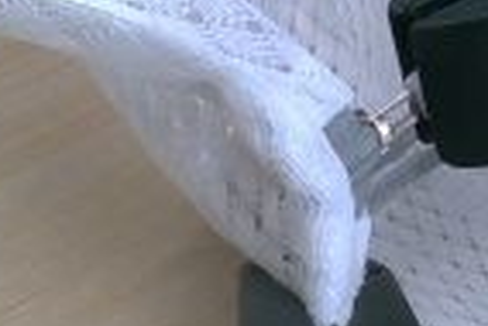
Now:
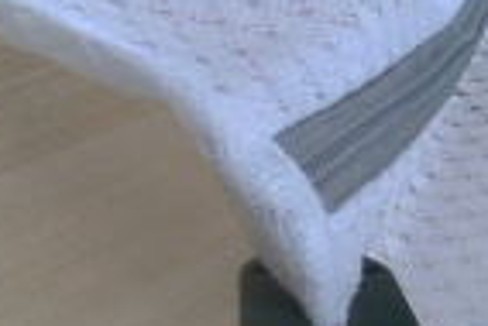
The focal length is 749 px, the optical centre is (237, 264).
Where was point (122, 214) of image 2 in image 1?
[64, 248]
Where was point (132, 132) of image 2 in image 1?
[73, 155]
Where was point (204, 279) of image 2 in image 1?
[161, 311]
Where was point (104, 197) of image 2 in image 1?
[44, 230]
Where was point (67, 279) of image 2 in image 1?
out of view
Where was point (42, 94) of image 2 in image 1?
out of view
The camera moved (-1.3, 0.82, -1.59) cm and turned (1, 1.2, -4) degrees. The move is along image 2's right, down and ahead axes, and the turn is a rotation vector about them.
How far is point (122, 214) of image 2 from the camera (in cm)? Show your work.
Match in image 1: (64, 248)
Lens distortion: small
Without the rotation = (64, 248) rotated by (-1, -1.2, 4) degrees = (49, 248)
Parallax in x = 49 - 122 = -73 px
Pixels from centre = 49 - 237 = -188 px
Depth = (focal length × move right - pixels from centre × move ahead) / parallax = (749 × (-1.3) - (-188) × (-1.59)) / (-73) = (-973.7 - 298.92) / (-73) = -1272.62 / (-73) = 17.4 cm
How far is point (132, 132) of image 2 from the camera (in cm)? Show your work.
Match in image 1: (73, 155)
Lens distortion: small
Without the rotation = (73, 155) rotated by (-1, -1.2, 4) degrees = (65, 156)
Parallax in x = 65 - 132 = -67 px
Pixels from centre = 65 - 237 = -172 px
Depth = (focal length × move right - pixels from centre × move ahead) / parallax = (749 × (-1.3) - (-172) × (-1.59)) / (-67) = (-973.7 - 273.48) / (-67) = -1247.18 / (-67) = 18.6 cm
